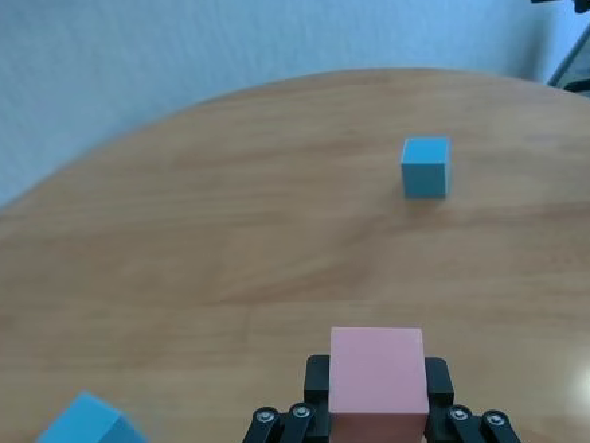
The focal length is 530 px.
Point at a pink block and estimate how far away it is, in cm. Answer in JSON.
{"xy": [378, 377], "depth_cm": 15.8}
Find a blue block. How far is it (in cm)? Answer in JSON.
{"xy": [90, 438], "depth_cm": 23.8}
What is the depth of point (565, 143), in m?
0.39
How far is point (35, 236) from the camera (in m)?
0.42
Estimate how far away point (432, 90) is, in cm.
47.8
